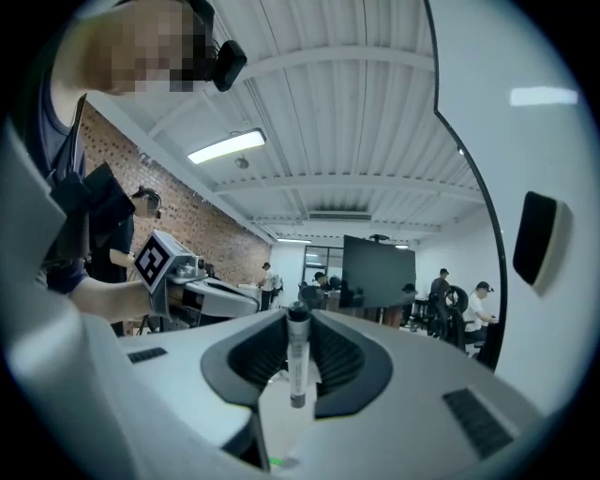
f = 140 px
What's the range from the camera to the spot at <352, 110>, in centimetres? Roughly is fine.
119 centimetres

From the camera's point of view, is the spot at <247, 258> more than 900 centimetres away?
nope

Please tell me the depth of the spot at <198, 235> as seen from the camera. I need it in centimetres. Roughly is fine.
252 centimetres

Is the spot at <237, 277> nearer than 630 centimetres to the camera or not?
yep

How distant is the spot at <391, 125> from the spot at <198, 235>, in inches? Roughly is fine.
143 inches

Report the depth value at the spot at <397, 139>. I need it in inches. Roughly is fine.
54 inches

